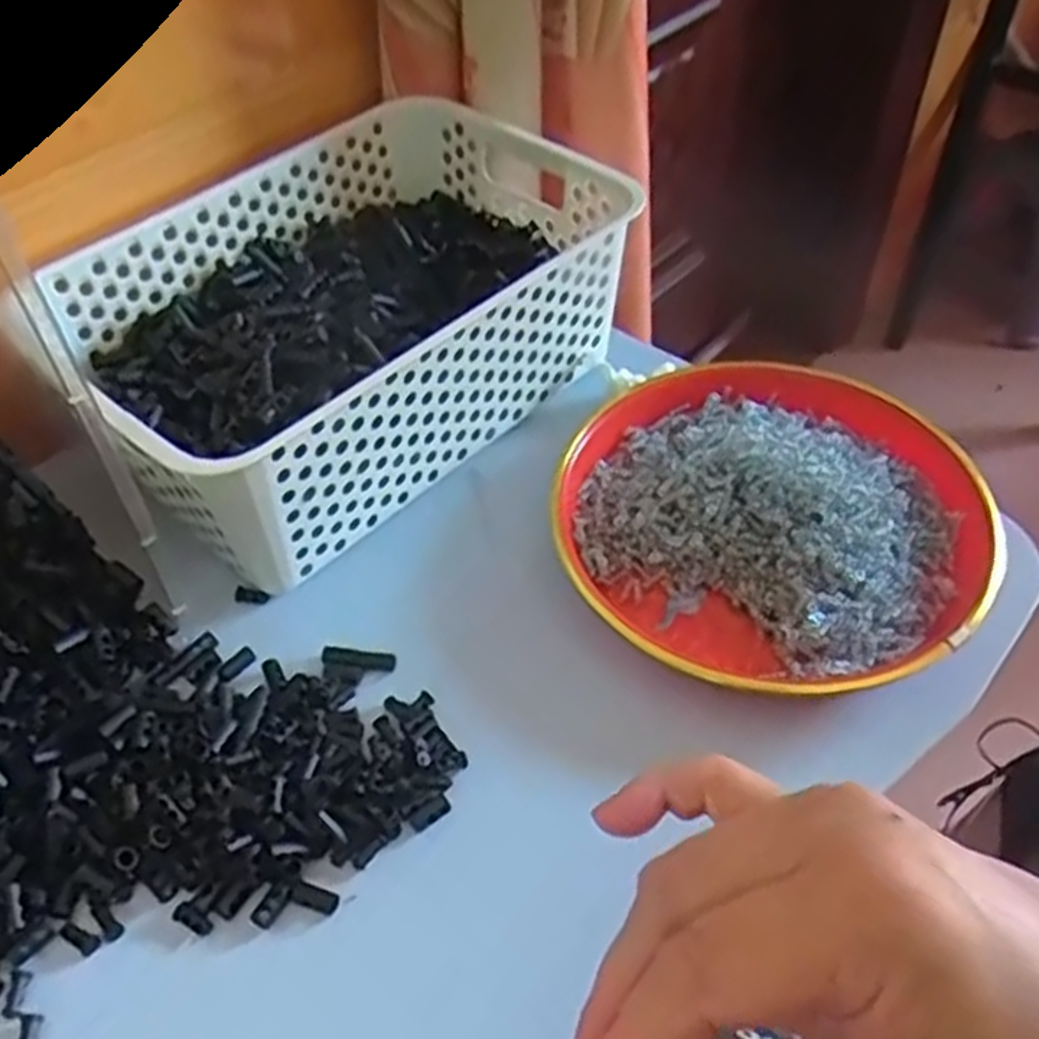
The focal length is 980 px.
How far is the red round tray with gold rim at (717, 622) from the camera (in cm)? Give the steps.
Endpoints: (552, 527), (1003, 527)
True span ~ 23.4 cm
Span in pixels = 1003 - 552 = 451 px
Distance = focal length * true span / span in pixels = 980 * 23.4 / 451 = 50.8 cm
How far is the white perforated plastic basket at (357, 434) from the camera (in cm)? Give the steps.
Endpoints: (122, 454), (630, 177)
True span ~ 33.1 cm
Span in pixels = sqrt((630 - 122)**2 + (454 - 177)**2) = 579 px
Distance = focal length * true span / span in pixels = 980 * 33.1 / 579 = 56.0 cm
